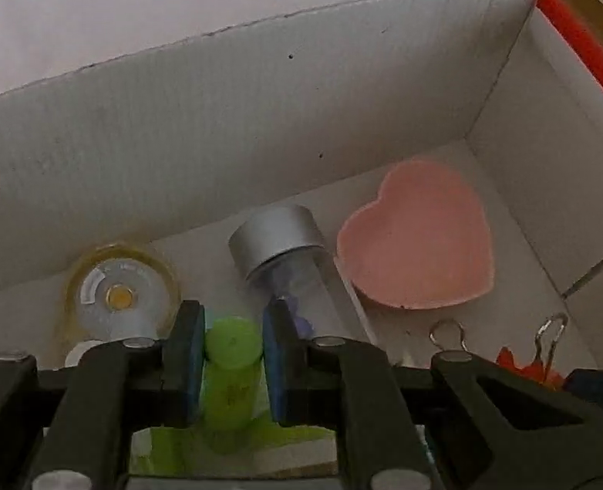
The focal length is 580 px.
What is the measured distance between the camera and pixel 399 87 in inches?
9.23

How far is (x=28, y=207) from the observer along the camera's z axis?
0.633 feet

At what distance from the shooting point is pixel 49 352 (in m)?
0.221

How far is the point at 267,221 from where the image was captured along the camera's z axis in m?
0.225

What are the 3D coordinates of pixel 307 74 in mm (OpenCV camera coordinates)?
(3, -61, 203)

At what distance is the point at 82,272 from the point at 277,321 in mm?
129

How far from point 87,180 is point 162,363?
4.23 inches

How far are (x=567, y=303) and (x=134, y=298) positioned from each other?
202mm

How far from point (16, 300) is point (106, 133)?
97 millimetres

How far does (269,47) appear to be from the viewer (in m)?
0.184

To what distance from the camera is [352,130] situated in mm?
246

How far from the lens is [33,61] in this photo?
0.958 feet

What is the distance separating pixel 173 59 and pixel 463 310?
169 mm

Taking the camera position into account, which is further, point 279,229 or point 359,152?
point 359,152

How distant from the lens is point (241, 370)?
0.156m

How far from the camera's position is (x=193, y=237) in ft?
0.835

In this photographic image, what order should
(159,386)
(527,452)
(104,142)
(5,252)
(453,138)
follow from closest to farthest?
1. (527,452)
2. (159,386)
3. (104,142)
4. (5,252)
5. (453,138)

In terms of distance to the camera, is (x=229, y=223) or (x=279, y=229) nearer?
(x=279, y=229)

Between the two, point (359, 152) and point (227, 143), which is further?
point (359, 152)

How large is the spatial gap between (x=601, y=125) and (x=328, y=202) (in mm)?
130

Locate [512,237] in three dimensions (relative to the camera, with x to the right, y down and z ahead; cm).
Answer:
(10.7, -0.2, 27.9)

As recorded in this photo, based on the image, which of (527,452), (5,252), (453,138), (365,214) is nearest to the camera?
(527,452)

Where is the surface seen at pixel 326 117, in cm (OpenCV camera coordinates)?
(1.1, -5.1, 23.0)
